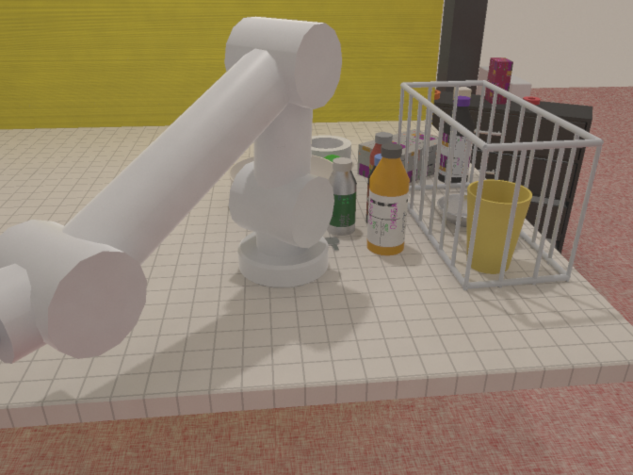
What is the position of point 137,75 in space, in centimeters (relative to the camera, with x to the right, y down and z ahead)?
(-44.1, -39.7, 138.0)

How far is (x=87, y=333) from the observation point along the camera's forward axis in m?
0.483

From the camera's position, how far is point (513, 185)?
0.789 metres

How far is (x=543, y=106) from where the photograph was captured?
2258mm

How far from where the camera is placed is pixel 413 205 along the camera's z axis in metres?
1.000

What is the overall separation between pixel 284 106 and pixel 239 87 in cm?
6.6

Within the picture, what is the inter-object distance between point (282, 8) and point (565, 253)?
5.988 ft

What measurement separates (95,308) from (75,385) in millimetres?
156

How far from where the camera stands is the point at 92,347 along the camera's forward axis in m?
0.492

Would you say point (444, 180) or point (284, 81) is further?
point (444, 180)

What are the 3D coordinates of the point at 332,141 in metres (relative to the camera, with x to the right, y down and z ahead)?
(0.036, -0.206, 1.202)

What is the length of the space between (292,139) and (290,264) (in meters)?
0.166

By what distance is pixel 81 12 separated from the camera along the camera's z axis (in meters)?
1.304

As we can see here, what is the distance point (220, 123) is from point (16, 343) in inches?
11.10

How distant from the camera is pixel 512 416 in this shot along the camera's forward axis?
1.652m

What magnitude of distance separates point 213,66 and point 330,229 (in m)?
0.694

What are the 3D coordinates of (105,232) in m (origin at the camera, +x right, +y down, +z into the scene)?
(-0.190, -0.005, 0.505)

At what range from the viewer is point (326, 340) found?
65.6 cm

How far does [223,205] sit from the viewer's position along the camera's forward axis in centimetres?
99.9
